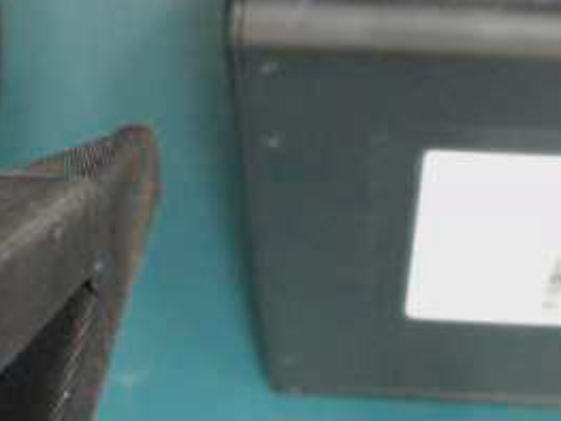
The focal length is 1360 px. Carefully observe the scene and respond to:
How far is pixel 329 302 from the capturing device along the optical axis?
1.106 ft

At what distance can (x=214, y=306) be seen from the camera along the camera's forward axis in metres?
0.42

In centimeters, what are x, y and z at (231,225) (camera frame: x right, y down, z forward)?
(-1.5, 0.5, 43.5)

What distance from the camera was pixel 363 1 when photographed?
0.761 ft

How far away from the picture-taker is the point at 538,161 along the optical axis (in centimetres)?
26.5

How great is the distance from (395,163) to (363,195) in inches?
0.63

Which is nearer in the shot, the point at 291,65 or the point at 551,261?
the point at 291,65

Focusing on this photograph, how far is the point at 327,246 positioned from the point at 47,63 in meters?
0.19

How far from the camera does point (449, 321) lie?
342 mm

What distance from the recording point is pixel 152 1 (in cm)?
47.8

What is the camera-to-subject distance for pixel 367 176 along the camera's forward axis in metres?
0.28

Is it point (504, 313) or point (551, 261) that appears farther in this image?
point (504, 313)

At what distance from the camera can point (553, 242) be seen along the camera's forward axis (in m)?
0.29

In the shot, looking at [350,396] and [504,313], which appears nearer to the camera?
[504,313]

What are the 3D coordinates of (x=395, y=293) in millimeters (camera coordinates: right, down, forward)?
(28, 20, 329)

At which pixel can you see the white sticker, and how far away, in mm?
(498, 234), 294 mm

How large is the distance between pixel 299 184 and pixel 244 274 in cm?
14.9

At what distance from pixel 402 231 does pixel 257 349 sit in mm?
129
